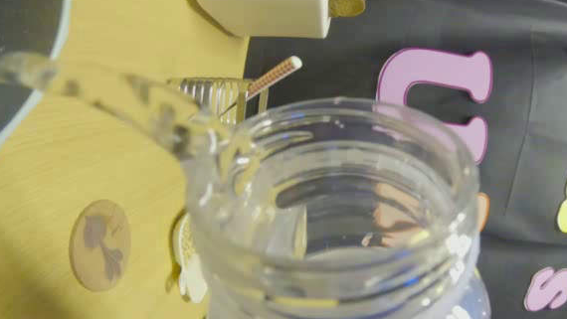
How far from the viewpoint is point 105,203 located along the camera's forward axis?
26.0 cm

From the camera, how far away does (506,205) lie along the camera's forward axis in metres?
0.735

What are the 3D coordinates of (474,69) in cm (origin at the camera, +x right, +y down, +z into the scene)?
(48.7, -30.8, 74.6)

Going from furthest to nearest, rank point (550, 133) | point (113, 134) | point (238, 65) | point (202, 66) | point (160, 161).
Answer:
point (550, 133) > point (238, 65) > point (202, 66) > point (160, 161) > point (113, 134)

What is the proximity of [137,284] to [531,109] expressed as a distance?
100.2cm

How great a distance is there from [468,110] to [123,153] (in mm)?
788

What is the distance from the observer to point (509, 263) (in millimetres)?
735

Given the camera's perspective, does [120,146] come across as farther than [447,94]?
No

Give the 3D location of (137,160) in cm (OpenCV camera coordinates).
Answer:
(-15.3, -0.6, 31.8)

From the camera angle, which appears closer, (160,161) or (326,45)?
(160,161)

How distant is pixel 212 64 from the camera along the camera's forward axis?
1.624ft

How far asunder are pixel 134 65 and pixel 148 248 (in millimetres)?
219

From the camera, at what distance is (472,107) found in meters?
0.750

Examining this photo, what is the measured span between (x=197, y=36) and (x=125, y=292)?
369mm

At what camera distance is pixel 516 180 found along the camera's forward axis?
2.401 ft

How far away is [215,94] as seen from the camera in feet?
1.184

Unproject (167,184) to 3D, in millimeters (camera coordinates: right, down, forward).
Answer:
(-143, 28, 382)

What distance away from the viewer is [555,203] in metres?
0.714

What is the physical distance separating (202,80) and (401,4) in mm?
677

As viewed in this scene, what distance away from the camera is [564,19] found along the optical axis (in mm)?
687

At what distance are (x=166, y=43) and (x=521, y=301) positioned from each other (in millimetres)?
1166

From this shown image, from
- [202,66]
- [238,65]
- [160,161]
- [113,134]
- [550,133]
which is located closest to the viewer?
[113,134]

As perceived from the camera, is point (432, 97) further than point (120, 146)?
Yes
